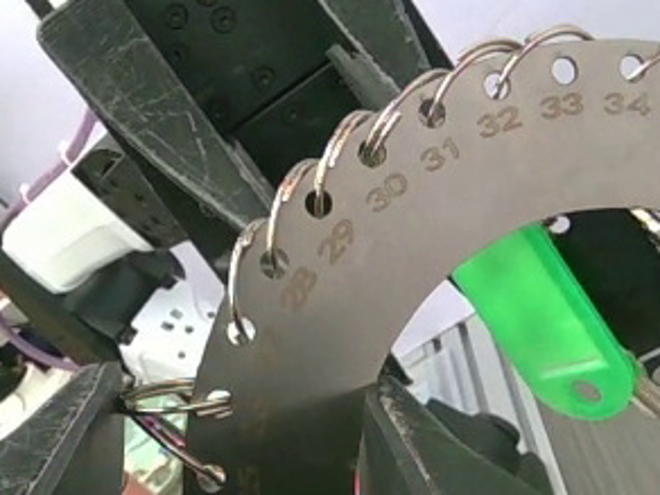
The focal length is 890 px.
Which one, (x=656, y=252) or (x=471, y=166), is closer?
(x=471, y=166)

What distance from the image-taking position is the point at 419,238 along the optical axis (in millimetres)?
136

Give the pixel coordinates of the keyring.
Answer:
(600,116)

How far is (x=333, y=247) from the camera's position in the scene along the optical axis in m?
0.13

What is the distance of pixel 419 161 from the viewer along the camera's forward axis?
0.444ft

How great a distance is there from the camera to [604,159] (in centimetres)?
14.0

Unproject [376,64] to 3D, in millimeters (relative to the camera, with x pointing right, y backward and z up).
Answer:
(10, -198, 40)

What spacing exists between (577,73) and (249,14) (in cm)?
10.9

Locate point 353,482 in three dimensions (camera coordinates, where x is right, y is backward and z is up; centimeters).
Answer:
(0.4, -13.7, -3.7)

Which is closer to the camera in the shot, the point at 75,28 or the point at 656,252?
the point at 656,252

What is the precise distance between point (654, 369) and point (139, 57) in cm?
13.1

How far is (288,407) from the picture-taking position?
0.439 ft

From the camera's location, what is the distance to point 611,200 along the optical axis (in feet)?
0.46

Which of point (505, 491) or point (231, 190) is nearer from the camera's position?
point (505, 491)

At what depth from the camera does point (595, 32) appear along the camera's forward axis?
2.410 ft

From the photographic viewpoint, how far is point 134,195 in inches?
15.03

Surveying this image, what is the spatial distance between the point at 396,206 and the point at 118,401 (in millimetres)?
50

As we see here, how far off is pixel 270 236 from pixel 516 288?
51 mm
